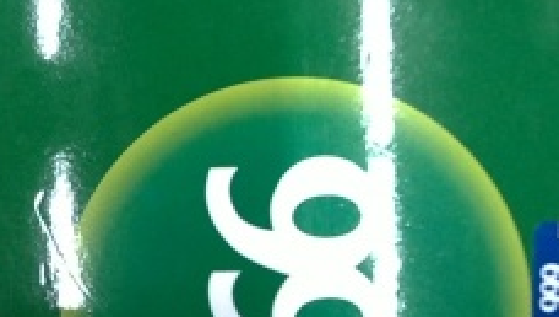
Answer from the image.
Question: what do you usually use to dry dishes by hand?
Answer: A dish towel

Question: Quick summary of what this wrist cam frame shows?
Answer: A close-up of a shiny green surface with a yellow-green ringed circle, white curved lettering or digits inside it, bright glare streaks, and a bit of blue with white marks at the right edge.

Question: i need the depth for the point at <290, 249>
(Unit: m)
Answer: 0.063 m

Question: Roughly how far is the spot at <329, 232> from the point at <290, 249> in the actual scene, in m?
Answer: 0.005 m

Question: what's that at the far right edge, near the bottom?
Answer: Blue patch with white markings

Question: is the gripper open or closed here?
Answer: Can't tell, no gripper in view

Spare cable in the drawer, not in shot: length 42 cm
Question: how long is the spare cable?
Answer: 42 cm

